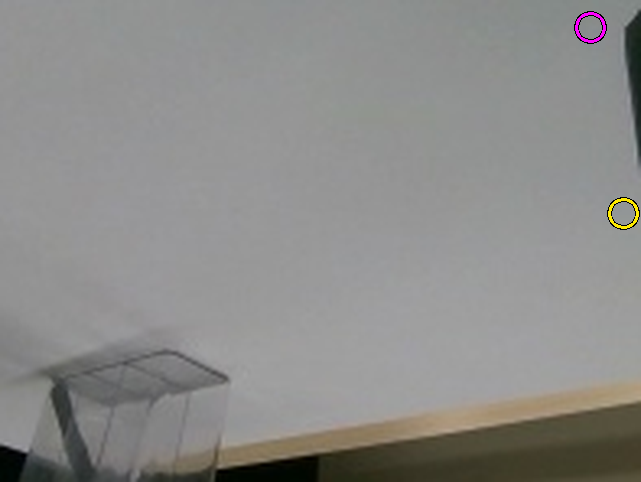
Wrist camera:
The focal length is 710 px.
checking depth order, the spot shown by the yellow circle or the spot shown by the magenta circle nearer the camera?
the spot shown by the magenta circle

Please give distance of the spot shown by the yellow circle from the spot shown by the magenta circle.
10.4 centimetres

